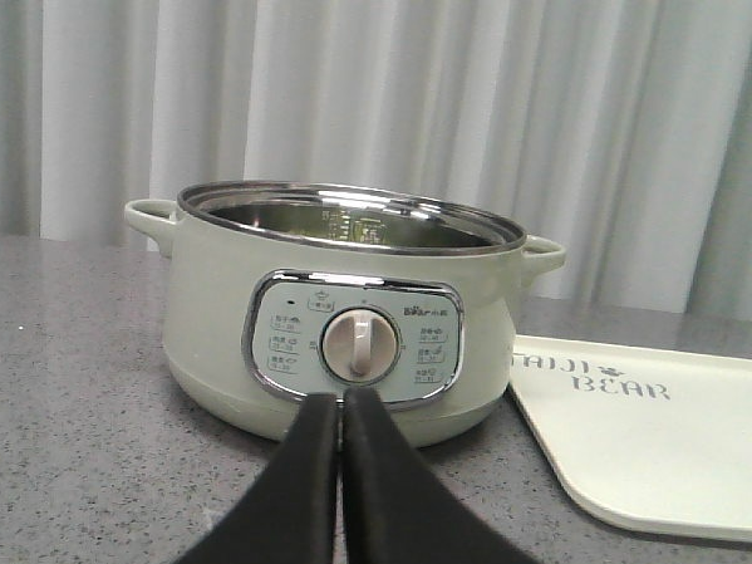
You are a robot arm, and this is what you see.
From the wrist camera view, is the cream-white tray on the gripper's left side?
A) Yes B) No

B

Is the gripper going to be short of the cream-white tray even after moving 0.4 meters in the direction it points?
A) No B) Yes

A

